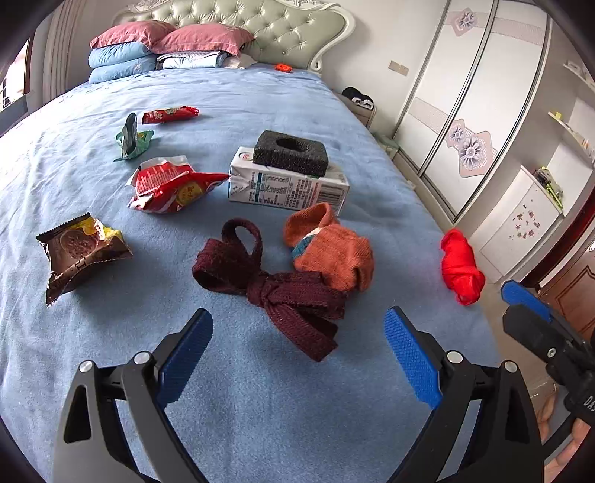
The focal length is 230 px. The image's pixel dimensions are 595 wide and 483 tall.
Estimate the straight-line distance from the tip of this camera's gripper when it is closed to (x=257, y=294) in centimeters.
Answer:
2.5

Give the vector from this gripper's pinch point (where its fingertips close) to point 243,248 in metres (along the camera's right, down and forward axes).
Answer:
(-0.038, -0.035, 0.024)

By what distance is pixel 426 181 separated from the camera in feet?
4.973

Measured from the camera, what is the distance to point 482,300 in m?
1.012

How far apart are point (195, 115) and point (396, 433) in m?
0.503

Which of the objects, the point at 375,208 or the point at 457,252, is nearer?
the point at 457,252

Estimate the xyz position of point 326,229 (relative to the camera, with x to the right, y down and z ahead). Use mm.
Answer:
(19, -13, 155)

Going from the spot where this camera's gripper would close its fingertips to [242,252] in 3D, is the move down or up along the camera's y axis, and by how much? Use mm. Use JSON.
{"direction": "up", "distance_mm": 32}

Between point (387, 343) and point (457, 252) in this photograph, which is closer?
point (387, 343)

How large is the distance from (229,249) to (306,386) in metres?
0.093

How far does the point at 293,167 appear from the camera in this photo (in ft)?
0.634

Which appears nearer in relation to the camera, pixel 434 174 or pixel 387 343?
pixel 387 343

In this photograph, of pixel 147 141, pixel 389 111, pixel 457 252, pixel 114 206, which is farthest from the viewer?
pixel 389 111

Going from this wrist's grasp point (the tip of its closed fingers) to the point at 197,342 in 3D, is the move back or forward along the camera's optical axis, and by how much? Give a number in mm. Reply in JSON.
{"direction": "back", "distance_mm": 43}

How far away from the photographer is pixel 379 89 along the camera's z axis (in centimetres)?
161.2

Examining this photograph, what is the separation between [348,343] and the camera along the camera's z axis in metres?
0.138

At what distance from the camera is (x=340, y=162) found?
337 mm

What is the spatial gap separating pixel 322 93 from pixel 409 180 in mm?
1183

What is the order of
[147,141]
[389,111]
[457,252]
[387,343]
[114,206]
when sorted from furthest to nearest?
[389,111]
[147,141]
[457,252]
[114,206]
[387,343]

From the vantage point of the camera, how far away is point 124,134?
19.1cm

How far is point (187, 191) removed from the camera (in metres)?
0.158

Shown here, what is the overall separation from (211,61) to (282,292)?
150.6cm

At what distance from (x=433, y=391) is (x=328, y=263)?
9.9 cm

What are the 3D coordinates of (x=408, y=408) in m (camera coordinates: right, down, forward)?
(0.072, 0.106, 0.110)

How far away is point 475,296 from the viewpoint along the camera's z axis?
16.4 centimetres

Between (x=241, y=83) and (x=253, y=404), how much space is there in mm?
877

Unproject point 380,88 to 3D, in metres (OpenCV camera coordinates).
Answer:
(0.740, -1.445, 1.605)
